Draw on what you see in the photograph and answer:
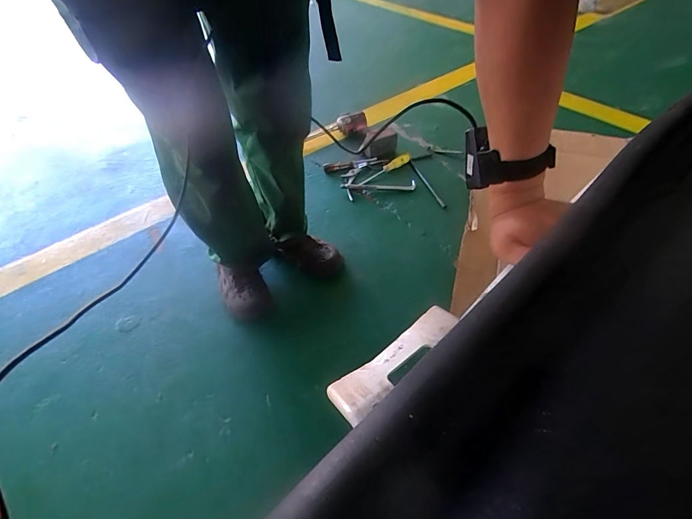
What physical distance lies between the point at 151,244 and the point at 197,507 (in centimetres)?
73.0

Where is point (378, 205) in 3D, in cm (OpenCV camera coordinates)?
(10.4, -17.0, 118.5)

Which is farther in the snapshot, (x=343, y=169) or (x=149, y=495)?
(x=343, y=169)

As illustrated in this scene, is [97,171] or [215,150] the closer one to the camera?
[215,150]

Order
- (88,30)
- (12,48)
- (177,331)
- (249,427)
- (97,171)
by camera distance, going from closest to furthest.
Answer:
(88,30), (249,427), (177,331), (97,171), (12,48)

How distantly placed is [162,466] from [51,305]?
56.7cm

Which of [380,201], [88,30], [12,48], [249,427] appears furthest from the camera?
[12,48]

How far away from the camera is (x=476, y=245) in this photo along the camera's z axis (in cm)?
101.3

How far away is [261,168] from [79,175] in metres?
0.97

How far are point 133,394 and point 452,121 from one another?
50.85 inches

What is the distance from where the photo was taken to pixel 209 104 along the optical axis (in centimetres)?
60.8

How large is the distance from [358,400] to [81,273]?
3.841ft

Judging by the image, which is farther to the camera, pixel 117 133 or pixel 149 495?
pixel 117 133

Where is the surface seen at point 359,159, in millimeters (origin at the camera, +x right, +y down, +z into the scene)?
(47, -352, 1315)

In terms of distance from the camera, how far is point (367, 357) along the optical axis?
84.1 cm

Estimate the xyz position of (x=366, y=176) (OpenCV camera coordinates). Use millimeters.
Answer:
(69, -283, 1278)

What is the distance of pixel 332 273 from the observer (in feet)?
3.31

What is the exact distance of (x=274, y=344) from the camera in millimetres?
884

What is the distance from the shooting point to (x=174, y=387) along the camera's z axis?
0.81 m

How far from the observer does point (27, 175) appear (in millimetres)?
1556

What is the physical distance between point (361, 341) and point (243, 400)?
285 mm

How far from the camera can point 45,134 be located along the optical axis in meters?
1.64

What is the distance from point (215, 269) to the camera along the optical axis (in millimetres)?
1040
